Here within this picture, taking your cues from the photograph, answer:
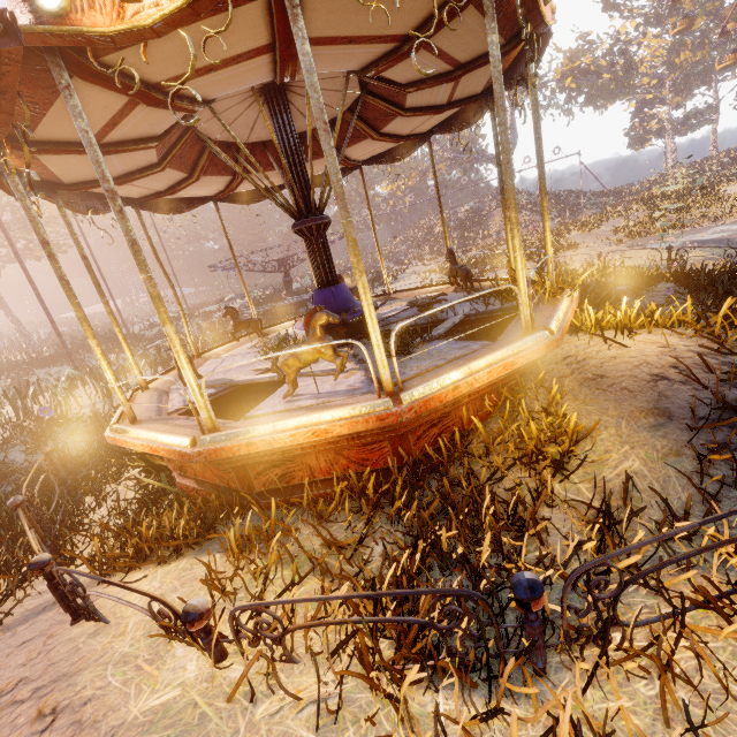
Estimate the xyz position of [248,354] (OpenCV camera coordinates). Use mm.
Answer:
(-2572, -308, 7875)

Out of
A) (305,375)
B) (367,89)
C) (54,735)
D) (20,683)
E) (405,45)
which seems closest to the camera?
(54,735)

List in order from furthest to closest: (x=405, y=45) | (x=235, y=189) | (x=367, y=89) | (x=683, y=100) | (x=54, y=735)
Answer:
(x=683, y=100) → (x=235, y=189) → (x=367, y=89) → (x=405, y=45) → (x=54, y=735)

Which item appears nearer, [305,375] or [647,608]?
[647,608]

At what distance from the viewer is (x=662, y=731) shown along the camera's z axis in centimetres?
174

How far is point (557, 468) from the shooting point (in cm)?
335

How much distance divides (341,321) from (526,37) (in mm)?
4171

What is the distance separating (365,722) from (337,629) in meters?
0.76

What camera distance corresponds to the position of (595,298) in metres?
7.86

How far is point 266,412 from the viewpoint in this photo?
167 inches

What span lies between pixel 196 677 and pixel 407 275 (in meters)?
25.7

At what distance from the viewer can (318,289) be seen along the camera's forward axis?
21.9 feet

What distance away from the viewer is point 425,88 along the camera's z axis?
211 inches

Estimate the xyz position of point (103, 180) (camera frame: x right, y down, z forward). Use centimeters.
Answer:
(-224, -159, 310)

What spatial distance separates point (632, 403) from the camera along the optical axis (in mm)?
3746

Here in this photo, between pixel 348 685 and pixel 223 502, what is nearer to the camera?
pixel 348 685

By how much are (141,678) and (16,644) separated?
2.09m

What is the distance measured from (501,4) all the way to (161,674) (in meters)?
6.67

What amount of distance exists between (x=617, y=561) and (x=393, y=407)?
6.44 ft

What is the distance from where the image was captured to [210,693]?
2.19 m

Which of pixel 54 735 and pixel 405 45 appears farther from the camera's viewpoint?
pixel 405 45

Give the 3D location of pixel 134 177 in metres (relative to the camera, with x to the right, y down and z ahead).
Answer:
(-3.70, -3.01, 5.82)

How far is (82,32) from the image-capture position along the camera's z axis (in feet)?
8.32
